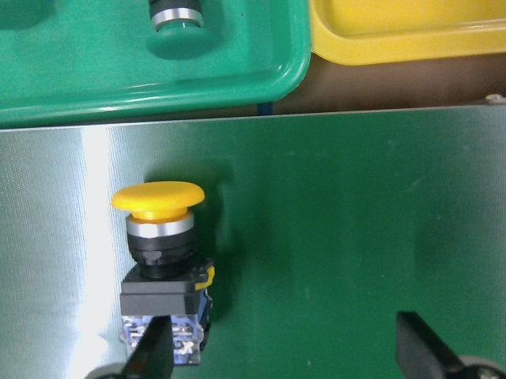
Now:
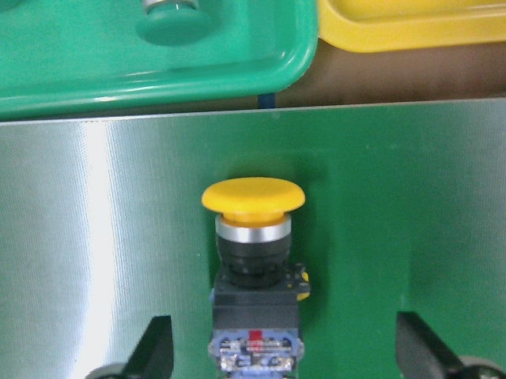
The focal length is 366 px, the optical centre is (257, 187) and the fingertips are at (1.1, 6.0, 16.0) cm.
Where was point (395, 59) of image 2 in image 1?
[384, 71]
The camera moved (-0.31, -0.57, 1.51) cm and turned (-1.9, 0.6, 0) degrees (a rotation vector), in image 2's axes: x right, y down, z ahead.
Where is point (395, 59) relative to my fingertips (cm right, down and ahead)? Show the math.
Match in image 1: (384, 71)
Lens distortion: small
Without the rotation = (384, 71) rotated by (1.9, -0.6, 0) degrees = (381, 58)
Parallax in x = 381 - 395 = -14 px
Pixels from centre = 381 - 257 = 124 px
Depth = (focal length × move right - pixels from centre × move ahead) / parallax = (366 × (-0.31) - 124 × 1.51) / (-14) = (-113.46 - 187.24) / (-14) = -300.7 / (-14) = 21.5 cm
Right of the camera = (x - centre x) × depth / focal length = (395 - 257) × 21.5 / 366 = 8.1 cm
Down from the camera = (y - centre y) × depth / focal length = (59 - 187) × 21.5 / 366 = -7.5 cm
Offset = (right, down, depth) - fingertips = (8.1, -7.5, 21.5) - (1.1, 6.0, 16.0) = (7.0, -13.5, 5.5) cm
Would the fingertips close on that exact spot? no
